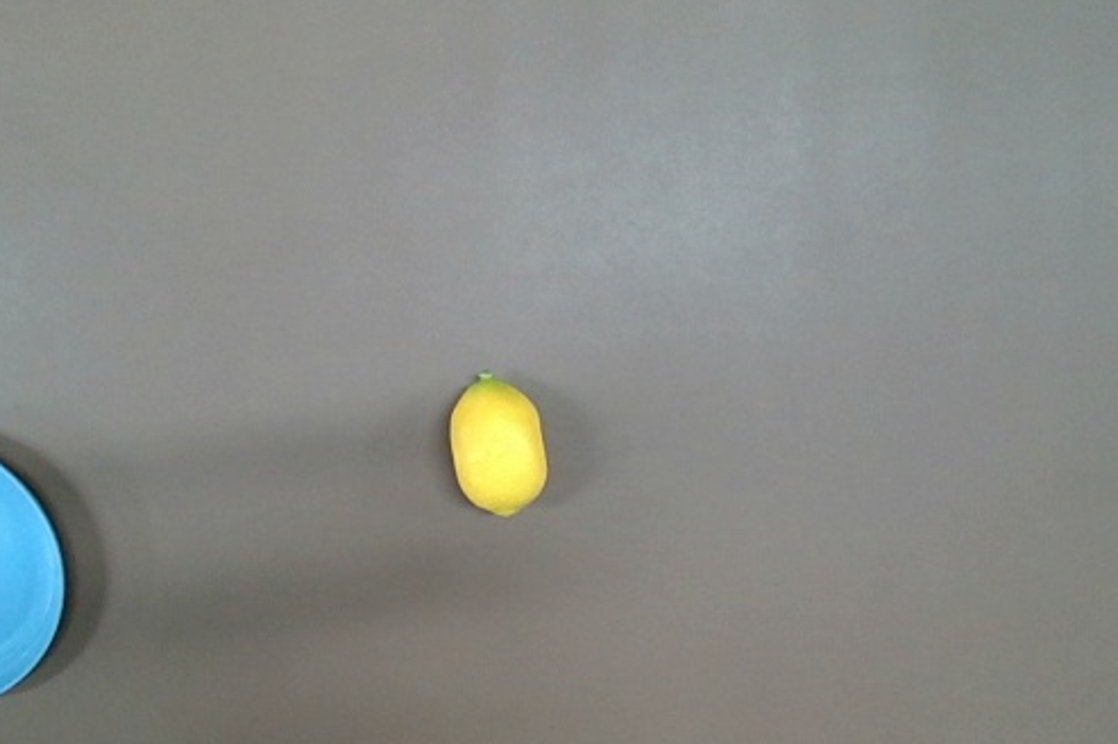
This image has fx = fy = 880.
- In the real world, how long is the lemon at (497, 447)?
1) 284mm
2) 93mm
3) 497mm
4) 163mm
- 2) 93mm
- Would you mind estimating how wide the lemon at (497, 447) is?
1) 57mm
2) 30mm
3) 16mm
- 1) 57mm
